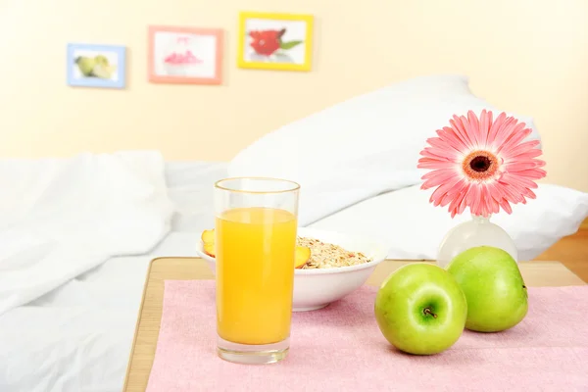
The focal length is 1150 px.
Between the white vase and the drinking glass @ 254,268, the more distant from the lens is the white vase.
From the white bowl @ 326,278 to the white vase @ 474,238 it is 17 cm.
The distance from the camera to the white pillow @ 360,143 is 175 cm.
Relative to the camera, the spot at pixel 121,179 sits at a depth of 195 cm.
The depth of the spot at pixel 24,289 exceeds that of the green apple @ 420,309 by 48 cm.
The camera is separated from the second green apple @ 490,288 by 102 cm.
